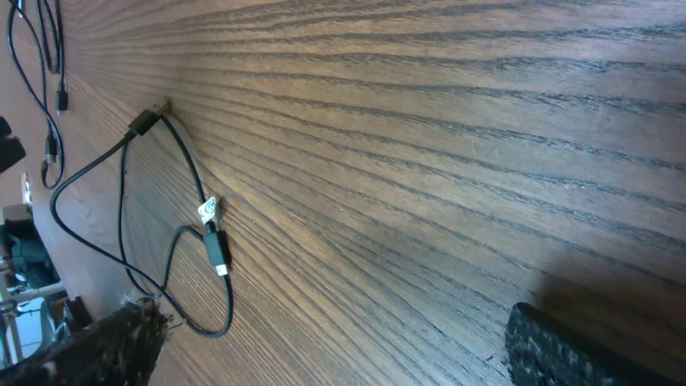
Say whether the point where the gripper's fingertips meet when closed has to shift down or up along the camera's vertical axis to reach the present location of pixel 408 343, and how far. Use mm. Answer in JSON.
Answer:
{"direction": "down", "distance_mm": 25}

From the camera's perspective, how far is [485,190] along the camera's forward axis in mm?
108

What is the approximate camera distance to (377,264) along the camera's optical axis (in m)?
0.14

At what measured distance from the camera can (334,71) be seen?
0.14 metres

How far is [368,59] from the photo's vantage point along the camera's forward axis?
0.13 meters

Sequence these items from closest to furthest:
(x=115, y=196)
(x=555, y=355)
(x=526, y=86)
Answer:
(x=555, y=355) < (x=526, y=86) < (x=115, y=196)

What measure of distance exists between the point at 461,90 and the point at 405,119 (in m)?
0.02

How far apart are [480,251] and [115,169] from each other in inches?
14.43

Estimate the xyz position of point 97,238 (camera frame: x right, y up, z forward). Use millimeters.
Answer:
(-308, -60, 437)

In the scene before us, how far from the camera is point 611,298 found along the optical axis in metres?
0.09

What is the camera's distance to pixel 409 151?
12.4cm

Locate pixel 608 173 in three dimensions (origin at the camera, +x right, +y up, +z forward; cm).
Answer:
(6.8, 0.5, 8.7)

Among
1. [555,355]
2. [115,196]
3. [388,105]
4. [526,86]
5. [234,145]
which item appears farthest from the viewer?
[115,196]

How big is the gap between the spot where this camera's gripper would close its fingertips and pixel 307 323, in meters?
0.09

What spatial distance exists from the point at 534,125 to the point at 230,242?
0.18 m

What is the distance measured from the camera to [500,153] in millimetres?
104

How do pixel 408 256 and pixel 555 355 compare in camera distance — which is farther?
pixel 408 256

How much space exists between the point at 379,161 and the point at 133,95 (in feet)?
0.85

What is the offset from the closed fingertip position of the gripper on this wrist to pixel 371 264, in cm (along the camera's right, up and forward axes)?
(1.3, 0.5, 4.8)

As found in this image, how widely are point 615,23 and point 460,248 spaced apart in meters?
0.07

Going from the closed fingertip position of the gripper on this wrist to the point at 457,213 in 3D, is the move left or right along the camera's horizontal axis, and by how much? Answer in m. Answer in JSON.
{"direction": "right", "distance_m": 0.039}

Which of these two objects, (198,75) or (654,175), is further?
(198,75)

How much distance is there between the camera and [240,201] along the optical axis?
0.20 meters

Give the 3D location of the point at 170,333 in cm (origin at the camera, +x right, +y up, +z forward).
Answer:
(-15.0, -12.7, 30.6)

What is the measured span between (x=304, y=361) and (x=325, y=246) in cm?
6.9

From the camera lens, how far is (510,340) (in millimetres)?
94

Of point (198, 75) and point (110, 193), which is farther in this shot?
point (110, 193)
